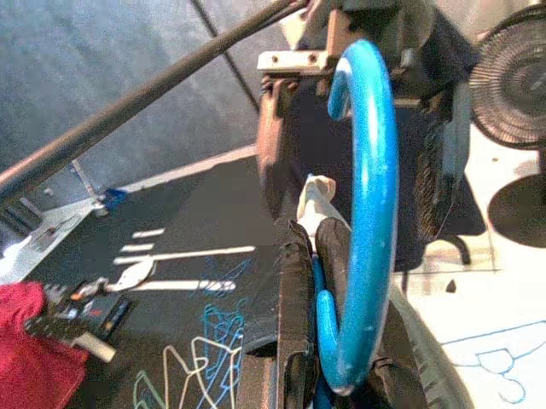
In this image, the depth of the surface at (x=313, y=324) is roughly 6.5 centimetres.
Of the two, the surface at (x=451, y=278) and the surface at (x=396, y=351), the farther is the surface at (x=451, y=278).
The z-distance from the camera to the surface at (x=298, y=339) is 6.2 centimetres.
